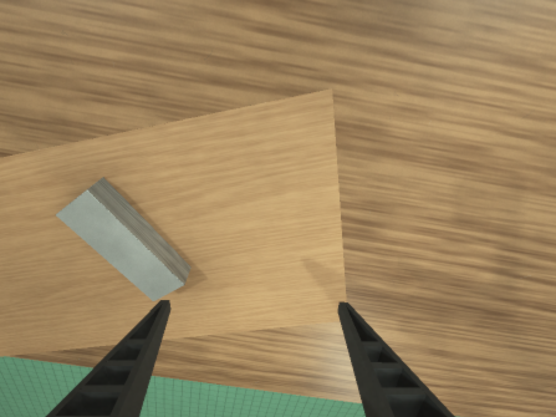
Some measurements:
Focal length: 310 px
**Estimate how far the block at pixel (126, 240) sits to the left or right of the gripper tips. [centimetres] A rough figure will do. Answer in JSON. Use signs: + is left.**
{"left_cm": 9}

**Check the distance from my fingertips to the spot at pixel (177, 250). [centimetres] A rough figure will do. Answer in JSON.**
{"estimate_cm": 14}

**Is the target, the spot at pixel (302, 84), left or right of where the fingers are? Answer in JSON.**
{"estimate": "right"}

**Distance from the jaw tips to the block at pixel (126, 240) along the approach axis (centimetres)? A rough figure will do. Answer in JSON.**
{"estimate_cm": 9}

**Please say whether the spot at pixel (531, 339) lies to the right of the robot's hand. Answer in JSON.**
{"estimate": true}

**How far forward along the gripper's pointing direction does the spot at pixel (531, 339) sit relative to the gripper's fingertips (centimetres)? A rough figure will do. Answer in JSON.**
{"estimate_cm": 11}

